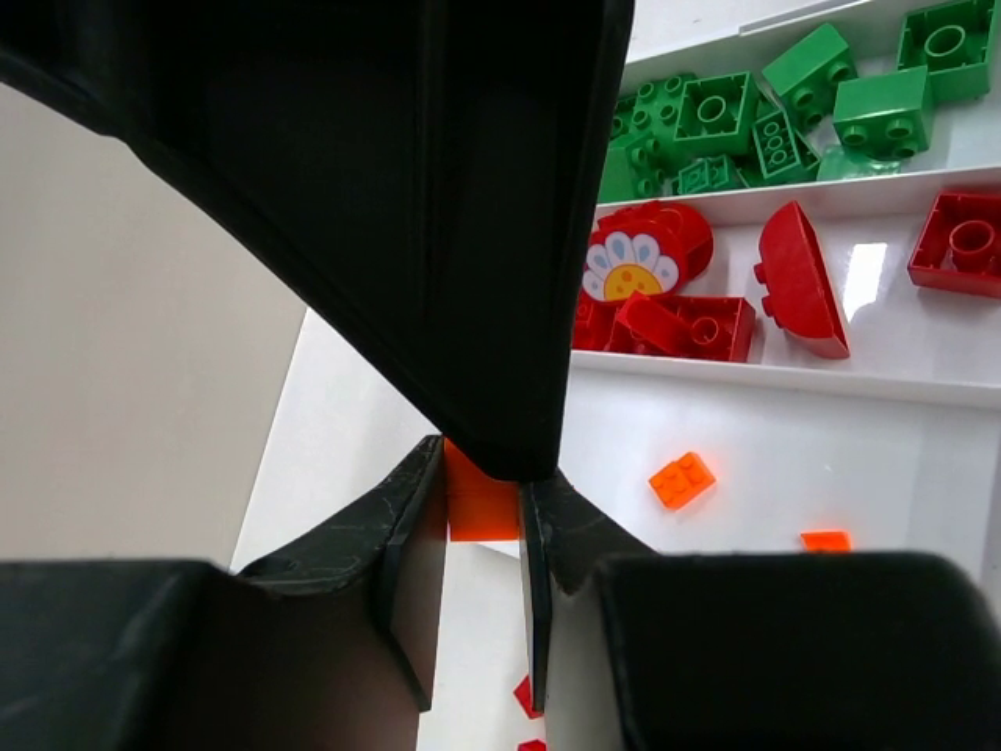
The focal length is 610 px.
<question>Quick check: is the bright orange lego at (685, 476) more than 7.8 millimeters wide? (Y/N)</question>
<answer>Y</answer>
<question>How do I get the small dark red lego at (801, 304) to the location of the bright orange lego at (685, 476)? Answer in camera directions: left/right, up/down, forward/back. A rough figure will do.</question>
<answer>left 36 millimeters, down 75 millimeters, forward 38 millimeters</answer>
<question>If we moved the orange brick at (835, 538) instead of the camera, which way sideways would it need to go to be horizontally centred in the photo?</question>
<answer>left</answer>
